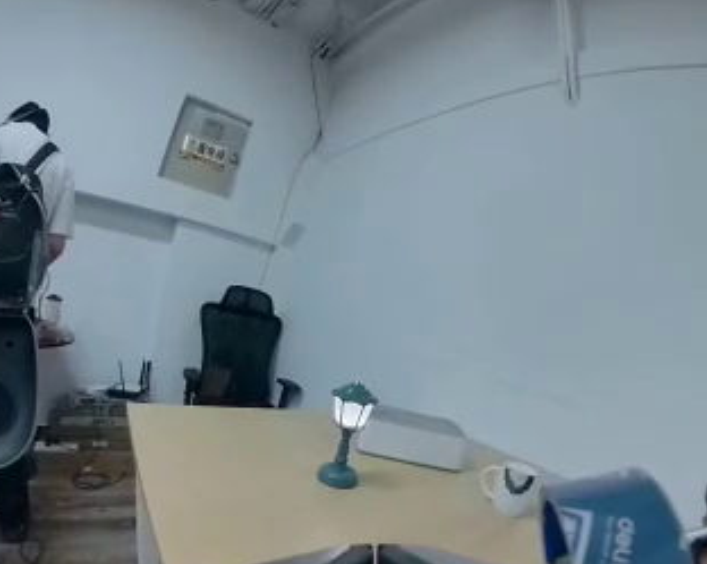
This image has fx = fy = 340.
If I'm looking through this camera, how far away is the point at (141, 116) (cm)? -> 185.9 cm
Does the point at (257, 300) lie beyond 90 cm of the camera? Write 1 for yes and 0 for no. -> 1
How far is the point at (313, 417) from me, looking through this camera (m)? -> 0.926 m
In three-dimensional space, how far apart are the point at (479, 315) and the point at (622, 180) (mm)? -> 653 mm
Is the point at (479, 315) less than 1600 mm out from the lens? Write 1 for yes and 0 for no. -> 1
